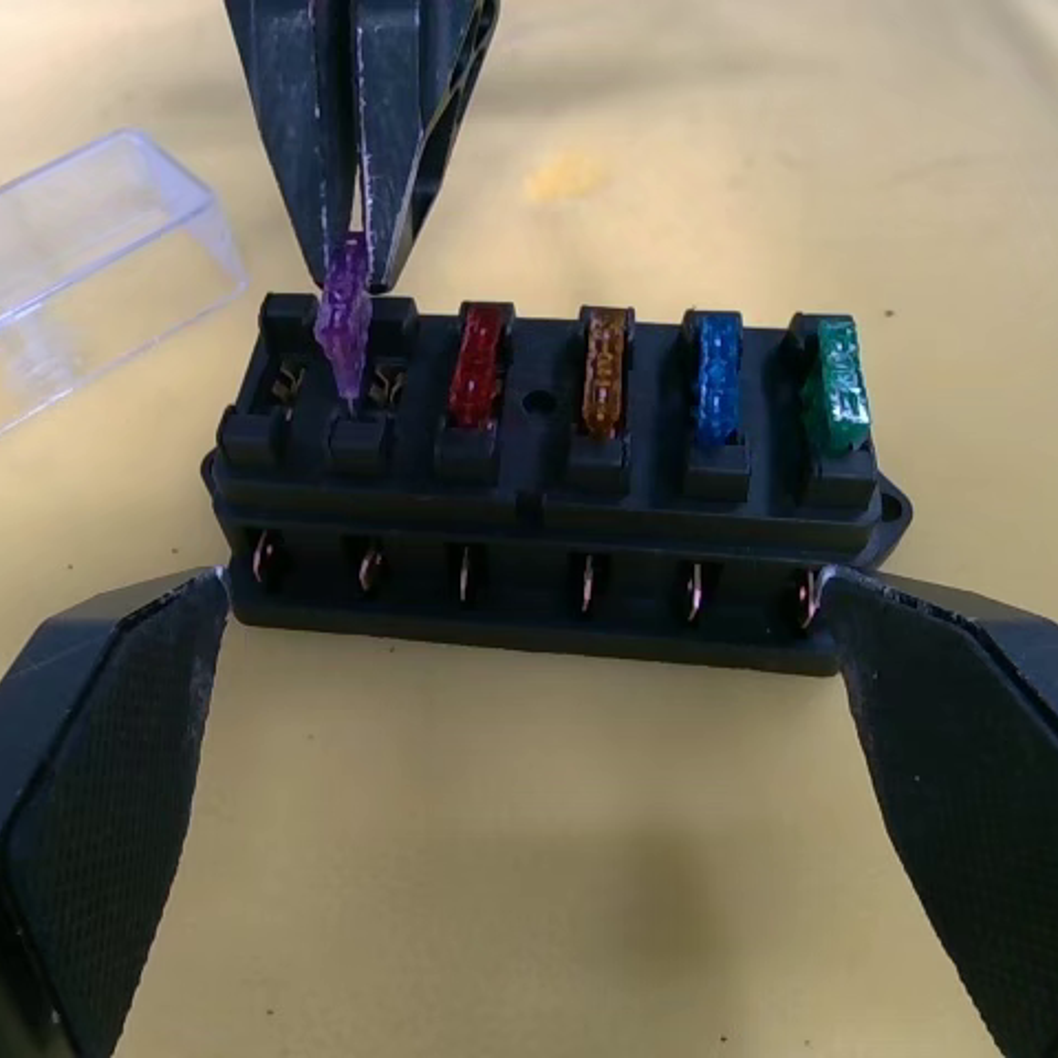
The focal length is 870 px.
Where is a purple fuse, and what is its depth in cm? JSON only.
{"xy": [342, 320], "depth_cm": 11.4}
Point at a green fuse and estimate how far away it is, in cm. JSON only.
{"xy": [836, 397], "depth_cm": 11.5}
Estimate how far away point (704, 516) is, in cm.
11.6
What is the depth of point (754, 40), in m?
0.230
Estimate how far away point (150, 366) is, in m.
0.174
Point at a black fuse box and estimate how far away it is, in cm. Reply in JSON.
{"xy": [378, 519], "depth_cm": 12.5}
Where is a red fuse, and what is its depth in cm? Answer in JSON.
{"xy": [474, 375], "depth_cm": 12.2}
